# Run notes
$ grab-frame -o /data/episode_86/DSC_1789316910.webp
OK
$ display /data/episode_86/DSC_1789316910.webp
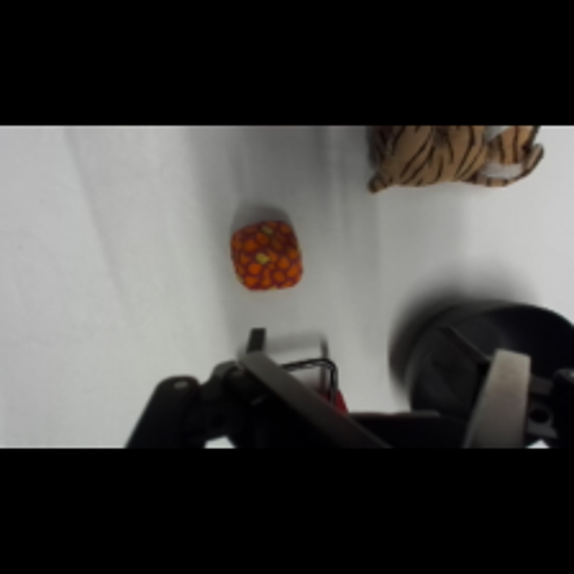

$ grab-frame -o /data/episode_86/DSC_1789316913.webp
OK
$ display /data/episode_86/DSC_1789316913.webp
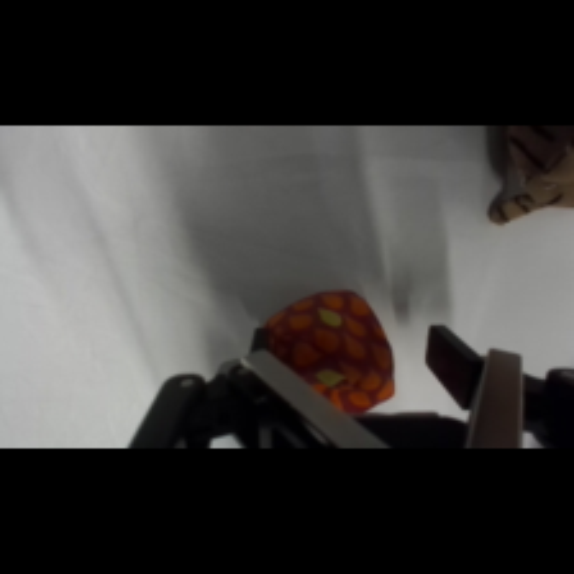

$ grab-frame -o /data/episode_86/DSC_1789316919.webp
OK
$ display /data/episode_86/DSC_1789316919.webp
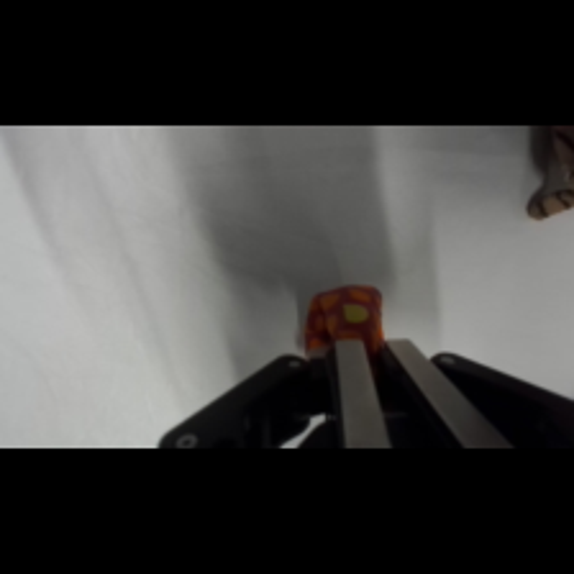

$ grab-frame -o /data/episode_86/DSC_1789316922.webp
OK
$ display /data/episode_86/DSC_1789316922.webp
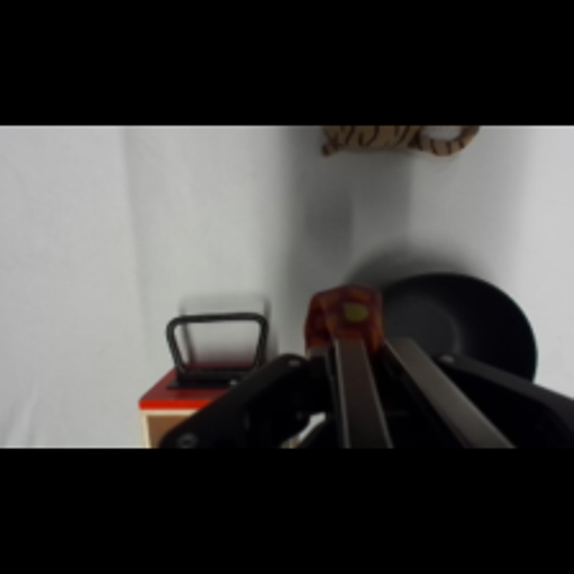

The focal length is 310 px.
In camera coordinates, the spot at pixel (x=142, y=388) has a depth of 363 millimetres.
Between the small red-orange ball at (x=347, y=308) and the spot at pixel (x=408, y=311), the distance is 211 millimetres.
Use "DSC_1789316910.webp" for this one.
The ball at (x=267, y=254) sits 258 millimetres from the camera.
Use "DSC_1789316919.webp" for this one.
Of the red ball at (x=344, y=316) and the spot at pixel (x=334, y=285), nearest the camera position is the red ball at (x=344, y=316).
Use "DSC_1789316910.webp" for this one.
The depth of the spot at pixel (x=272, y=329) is 336 millimetres.
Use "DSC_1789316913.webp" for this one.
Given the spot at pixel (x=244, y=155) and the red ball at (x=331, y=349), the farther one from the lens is the spot at pixel (x=244, y=155).
